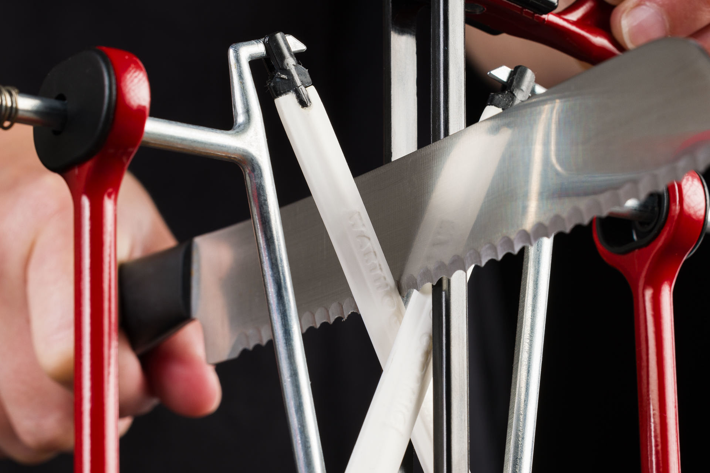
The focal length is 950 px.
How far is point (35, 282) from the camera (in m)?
0.24
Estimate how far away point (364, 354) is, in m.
0.29
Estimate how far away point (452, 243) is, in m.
0.18
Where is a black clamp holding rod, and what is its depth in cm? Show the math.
Position in the image: (285, 70)
Endpoints: (269, 34), (304, 107)
Size in pixels = √((304 − 269)² + (107 − 34)²) = 81 px
True size ≈ 1.6 cm
Distance = focal length × true size / size in pixels = 950 × 1.6 / 81 = 18.8 cm
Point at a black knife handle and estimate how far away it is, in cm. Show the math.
Position in the image: (155, 295)
Endpoints: (134, 350), (179, 244)
Size in pixels = √((179 − 134)² + (350 − 244)²) = 115 px
True size ≈ 2.9 cm
Distance = focal length × true size / size in pixels = 950 × 2.9 / 115 = 24.0 cm
